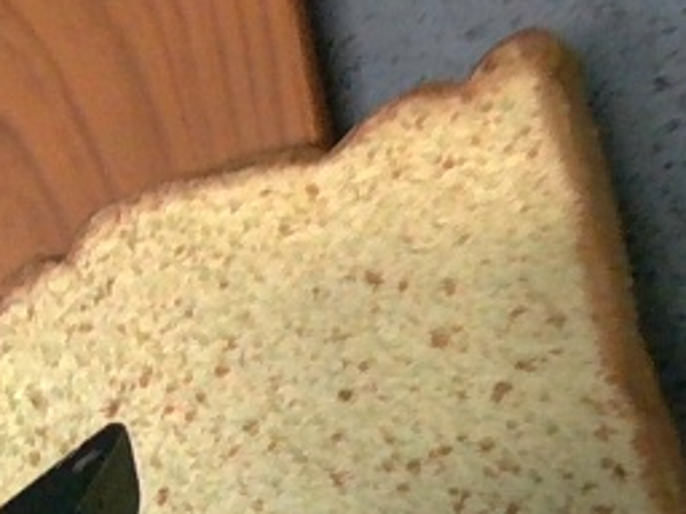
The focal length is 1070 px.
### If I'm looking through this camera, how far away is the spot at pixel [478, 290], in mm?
I'd estimate 169mm.

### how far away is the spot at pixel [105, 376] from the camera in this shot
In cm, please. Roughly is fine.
About 21cm.

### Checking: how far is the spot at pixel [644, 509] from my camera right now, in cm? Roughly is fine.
I'd estimate 15cm.

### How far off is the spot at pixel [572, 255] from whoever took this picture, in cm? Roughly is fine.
Approximately 16cm.

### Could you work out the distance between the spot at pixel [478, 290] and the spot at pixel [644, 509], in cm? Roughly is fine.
It comes to 4cm.

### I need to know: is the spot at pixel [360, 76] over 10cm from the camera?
yes

